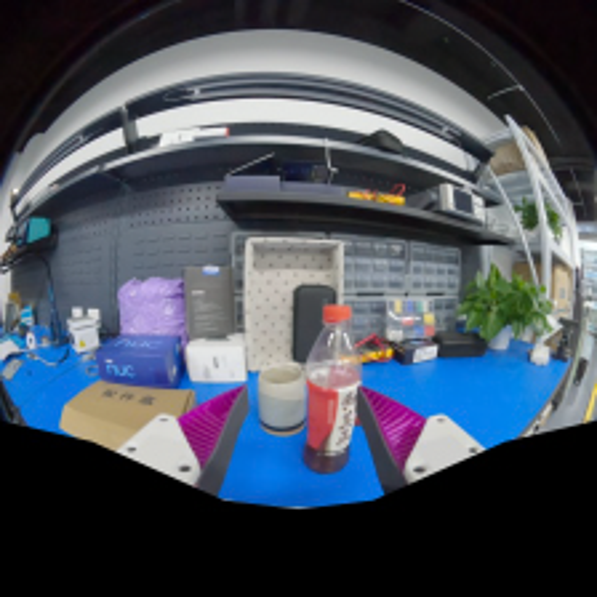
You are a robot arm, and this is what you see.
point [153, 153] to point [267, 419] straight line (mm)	811
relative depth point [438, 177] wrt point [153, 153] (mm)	151
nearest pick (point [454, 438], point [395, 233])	point [454, 438]
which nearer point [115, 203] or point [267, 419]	point [267, 419]
